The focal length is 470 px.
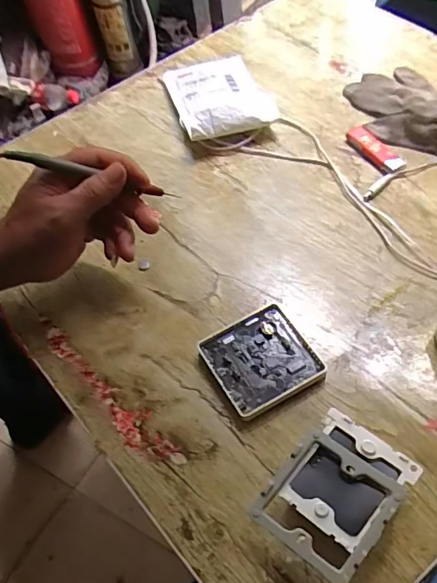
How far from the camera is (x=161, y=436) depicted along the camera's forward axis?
1.261 ft

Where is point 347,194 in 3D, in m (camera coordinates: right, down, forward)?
(0.145, -0.097, 0.538)

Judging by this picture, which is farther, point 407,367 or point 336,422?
point 407,367

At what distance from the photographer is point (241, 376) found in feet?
1.305

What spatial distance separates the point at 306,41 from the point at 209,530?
0.679 metres

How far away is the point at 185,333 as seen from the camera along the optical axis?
0.446m

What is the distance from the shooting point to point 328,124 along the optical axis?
621 mm

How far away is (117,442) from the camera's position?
0.386m

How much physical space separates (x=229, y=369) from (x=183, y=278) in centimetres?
12.5

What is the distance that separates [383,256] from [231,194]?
185mm

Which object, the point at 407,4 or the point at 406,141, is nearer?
the point at 406,141

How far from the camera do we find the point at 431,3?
2.445ft

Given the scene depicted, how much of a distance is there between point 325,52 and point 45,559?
92.0cm

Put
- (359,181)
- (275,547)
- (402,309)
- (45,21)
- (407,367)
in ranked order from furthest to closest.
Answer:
(45,21)
(359,181)
(402,309)
(407,367)
(275,547)

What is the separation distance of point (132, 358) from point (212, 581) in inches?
8.28

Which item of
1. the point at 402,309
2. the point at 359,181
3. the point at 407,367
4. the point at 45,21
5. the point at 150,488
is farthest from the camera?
the point at 45,21

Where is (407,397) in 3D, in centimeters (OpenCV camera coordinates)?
(16.3, 9.4, 37.9)

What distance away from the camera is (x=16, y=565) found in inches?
30.13

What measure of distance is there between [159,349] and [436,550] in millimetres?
287

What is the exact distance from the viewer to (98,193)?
1.360ft

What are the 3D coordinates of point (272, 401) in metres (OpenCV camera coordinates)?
(0.047, 0.096, 0.379)

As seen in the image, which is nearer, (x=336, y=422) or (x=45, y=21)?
(x=336, y=422)

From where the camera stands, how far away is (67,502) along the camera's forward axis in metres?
0.823
